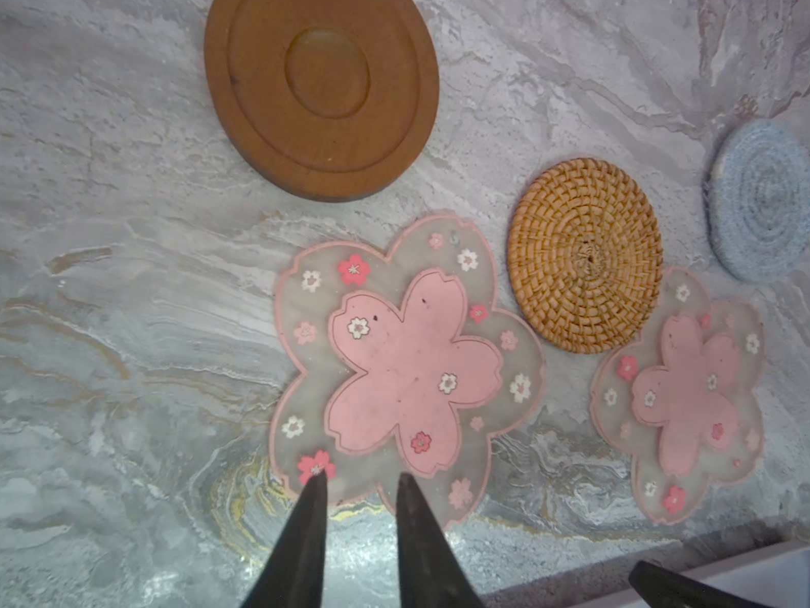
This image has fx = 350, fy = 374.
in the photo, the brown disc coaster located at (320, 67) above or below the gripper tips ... Above.
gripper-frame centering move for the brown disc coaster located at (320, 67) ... Left by 2.0 cm, up by 10.5 cm.
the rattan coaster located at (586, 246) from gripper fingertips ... 18.7 cm.
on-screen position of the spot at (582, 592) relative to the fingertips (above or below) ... Below.
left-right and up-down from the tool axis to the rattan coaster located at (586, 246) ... Right by 13.2 cm, up by 2.1 cm.
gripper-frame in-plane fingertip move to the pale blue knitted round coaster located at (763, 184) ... Right by 28.2 cm, up by 4.4 cm.
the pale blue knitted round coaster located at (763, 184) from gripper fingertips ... 34.0 cm.
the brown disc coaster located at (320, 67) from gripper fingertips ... 16.8 cm.
